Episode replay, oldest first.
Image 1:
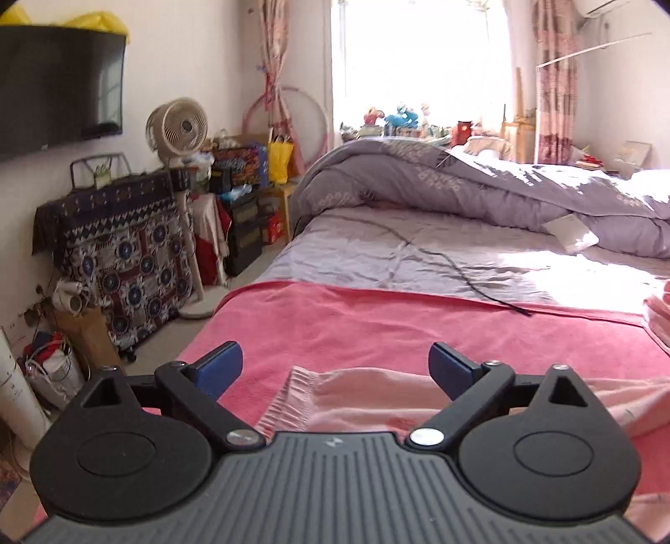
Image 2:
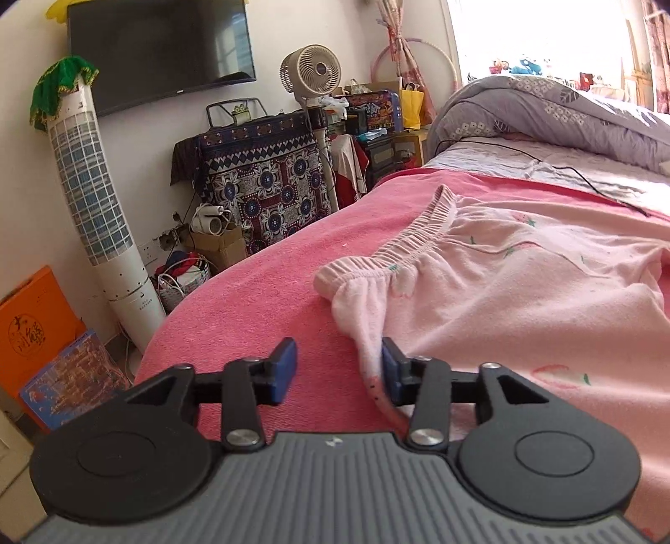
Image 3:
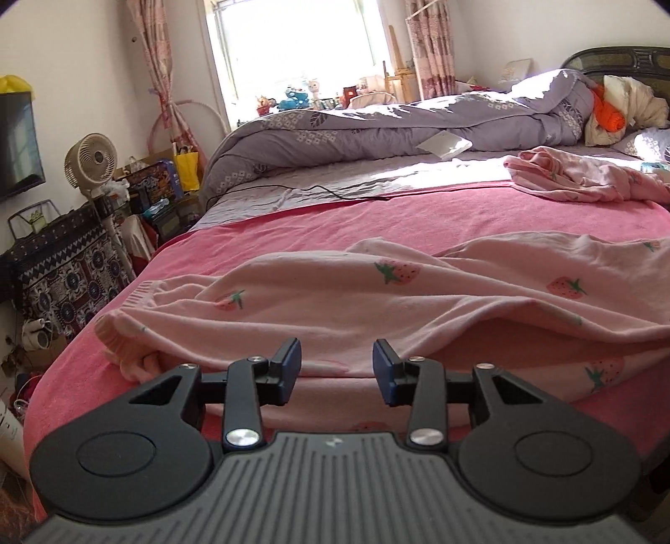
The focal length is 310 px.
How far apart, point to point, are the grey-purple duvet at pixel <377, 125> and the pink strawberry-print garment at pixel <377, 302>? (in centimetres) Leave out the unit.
98.0

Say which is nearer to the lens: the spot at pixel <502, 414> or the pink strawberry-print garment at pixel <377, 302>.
spot at pixel <502, 414>

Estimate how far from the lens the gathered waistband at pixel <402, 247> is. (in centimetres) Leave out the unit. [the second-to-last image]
24.5

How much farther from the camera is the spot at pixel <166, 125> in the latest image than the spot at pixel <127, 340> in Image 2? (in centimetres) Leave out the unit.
106.1

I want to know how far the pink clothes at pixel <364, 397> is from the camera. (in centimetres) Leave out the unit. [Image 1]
24.1

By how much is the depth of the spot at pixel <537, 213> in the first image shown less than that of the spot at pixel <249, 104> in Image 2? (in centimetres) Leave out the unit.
57.3

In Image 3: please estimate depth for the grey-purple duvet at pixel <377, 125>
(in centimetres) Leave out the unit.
102.2

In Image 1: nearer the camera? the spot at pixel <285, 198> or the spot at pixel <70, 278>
spot at pixel <70, 278>

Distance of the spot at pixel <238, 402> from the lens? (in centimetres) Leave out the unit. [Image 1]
24.9

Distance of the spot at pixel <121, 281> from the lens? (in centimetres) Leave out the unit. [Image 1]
101.8

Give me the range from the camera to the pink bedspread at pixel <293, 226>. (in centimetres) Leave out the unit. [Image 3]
50.7

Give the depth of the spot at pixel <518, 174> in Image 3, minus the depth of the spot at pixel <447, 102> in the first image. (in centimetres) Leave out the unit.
-204.5

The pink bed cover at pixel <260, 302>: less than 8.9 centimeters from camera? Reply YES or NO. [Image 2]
NO

